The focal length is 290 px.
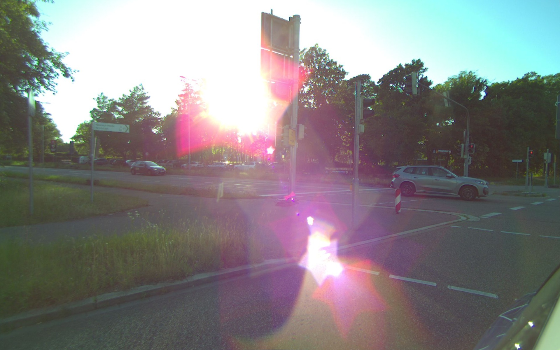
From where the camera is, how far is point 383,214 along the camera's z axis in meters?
9.07

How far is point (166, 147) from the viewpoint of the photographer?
76554 millimetres

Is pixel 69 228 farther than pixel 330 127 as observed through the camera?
No

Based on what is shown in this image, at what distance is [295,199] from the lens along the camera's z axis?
38.3 ft

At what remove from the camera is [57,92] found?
15.7m

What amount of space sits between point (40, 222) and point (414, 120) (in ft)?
138

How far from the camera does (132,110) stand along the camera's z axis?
51.8 metres

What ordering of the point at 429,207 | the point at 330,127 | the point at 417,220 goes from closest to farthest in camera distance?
1. the point at 417,220
2. the point at 429,207
3. the point at 330,127

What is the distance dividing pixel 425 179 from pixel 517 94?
47.7m

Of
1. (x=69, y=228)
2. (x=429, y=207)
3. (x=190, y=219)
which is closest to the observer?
(x=69, y=228)

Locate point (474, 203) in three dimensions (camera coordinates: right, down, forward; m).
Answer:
(8.34, 1.28, 12.18)

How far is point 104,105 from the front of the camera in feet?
175

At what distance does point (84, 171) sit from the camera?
35.9m

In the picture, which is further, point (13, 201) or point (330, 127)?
point (330, 127)

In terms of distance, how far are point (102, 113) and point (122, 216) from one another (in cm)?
5306

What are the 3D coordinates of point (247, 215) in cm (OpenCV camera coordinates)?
(-83, 120, 836)

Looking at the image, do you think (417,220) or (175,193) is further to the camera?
(175,193)

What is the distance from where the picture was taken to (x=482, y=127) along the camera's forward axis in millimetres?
39933

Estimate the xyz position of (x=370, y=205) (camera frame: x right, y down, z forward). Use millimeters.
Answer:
(3647, 1261, 11223)

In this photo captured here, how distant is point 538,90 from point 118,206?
61.4m

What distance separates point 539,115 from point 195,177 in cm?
5145

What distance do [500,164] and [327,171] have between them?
25348 millimetres

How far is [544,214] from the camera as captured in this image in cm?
941
